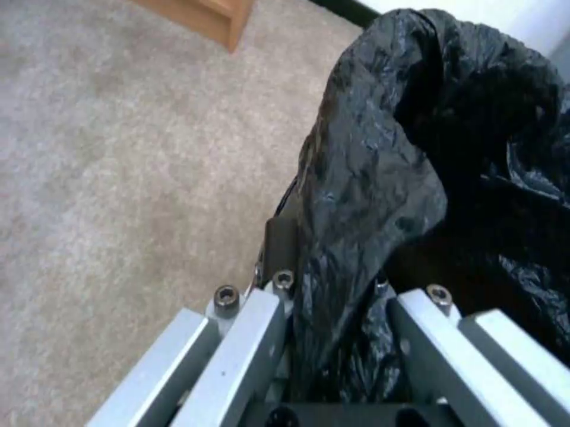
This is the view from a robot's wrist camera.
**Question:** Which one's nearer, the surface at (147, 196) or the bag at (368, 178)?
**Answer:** the bag at (368, 178)

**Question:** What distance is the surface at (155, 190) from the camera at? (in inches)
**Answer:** 16.4 inches

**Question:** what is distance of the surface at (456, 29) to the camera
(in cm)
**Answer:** 14.4 centimeters

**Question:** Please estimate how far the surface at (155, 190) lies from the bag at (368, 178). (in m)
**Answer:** 0.381 meters

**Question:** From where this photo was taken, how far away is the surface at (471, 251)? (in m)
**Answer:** 0.211 meters

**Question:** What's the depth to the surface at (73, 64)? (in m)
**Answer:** 0.469 meters

